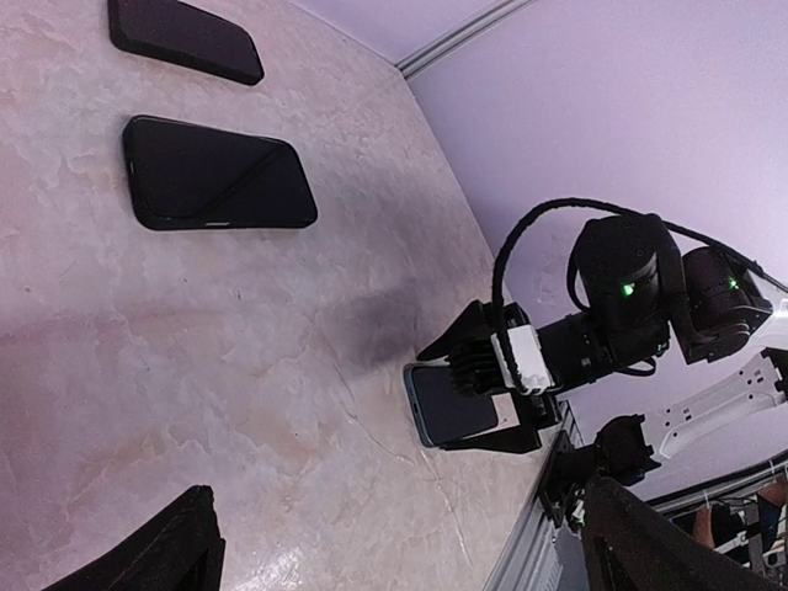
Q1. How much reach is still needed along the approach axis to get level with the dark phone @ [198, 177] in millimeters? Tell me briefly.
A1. Estimated 186 mm.

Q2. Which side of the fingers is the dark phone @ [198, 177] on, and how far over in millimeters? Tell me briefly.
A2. It's 120 mm to the left.

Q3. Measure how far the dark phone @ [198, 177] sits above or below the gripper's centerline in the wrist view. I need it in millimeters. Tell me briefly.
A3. Estimate: 46 mm up.

